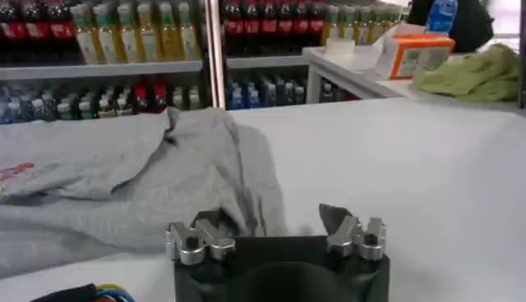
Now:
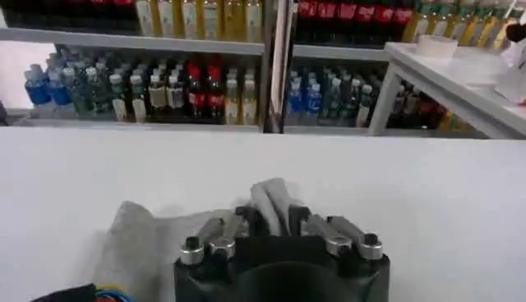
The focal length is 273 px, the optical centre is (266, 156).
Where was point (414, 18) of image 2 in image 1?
[326, 27]
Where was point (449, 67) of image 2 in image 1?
[350, 61]
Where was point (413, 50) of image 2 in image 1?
[322, 51]
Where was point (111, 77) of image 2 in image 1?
[59, 106]
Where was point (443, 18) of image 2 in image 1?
[349, 25]
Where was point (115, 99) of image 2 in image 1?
hidden
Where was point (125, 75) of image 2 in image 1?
[73, 104]
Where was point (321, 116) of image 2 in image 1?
hidden
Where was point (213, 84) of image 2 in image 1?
[160, 102]
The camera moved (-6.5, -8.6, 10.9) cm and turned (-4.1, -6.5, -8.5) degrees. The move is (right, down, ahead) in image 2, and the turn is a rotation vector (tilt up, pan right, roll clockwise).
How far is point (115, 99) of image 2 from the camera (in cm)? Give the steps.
Match in image 1: hidden, so can't triangulate
Depth by eye ≈ 100.2 cm
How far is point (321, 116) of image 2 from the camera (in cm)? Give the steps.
Match in image 1: hidden, so can't triangulate
Depth by eye ≈ 112.7 cm
